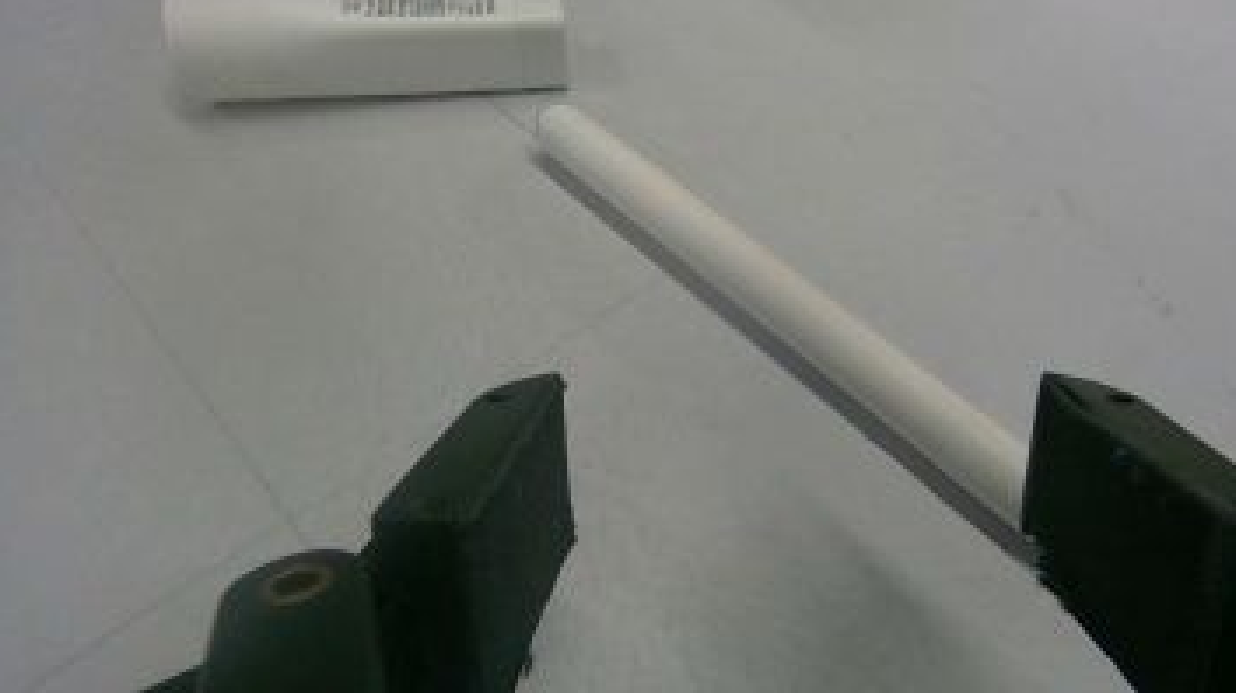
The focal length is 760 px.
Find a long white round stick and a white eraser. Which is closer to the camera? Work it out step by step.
Long white round stick: pixel (940, 425), depth: about 13.7 cm
White eraser: pixel (264, 43), depth: about 17.3 cm
Depths: 13.7 < 17.3
Answer: long white round stick
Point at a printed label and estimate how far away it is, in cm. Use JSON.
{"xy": [400, 5], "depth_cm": 18.0}
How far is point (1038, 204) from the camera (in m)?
0.19
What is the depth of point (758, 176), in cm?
18.6
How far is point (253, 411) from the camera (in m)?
0.14
